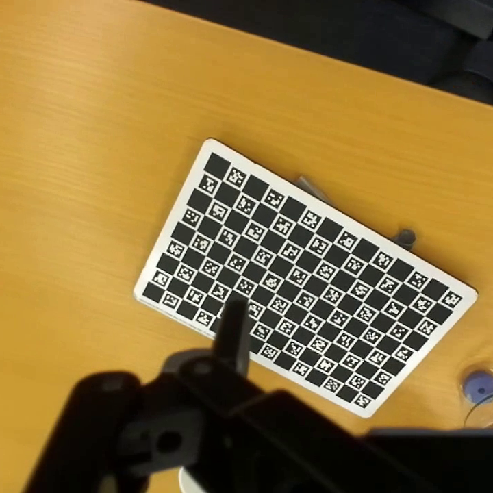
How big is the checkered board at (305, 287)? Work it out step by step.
Actual span ≈ 30.2 cm
Edges: (169, 216), (428, 352)
Apparent span = √((428 − 169)² + (352 − 216)²) = 293 px
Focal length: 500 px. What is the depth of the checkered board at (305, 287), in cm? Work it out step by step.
Depth = focal length × actual span / apparent span = 500 × 30.2 / 293 = 51.5 cm
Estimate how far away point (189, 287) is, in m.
0.530
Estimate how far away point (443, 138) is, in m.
0.456
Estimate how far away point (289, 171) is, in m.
0.480
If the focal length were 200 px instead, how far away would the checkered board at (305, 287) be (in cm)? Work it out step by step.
Depth = focal length × actual span / apparent span = 200 × 30.2 / 293 = 20.6 cm
